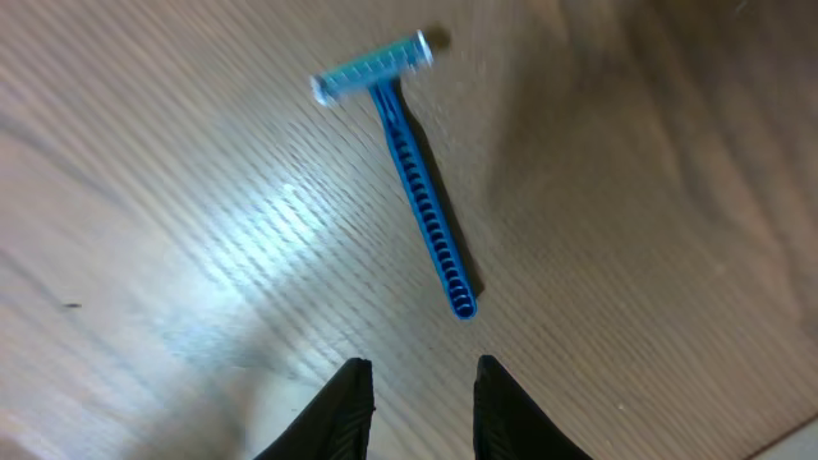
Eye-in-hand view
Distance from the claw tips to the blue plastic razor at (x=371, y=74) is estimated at 110 mm.
